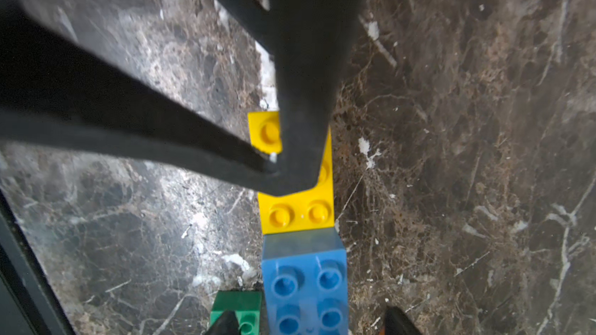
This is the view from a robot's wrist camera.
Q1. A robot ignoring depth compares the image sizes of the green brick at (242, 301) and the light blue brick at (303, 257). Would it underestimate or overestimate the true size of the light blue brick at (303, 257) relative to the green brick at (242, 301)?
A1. overestimate

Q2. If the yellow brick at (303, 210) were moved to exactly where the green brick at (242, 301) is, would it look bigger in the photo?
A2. no

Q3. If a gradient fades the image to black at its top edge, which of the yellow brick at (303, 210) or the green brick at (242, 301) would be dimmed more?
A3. the yellow brick

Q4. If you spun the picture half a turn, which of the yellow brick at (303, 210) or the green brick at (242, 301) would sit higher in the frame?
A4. the green brick

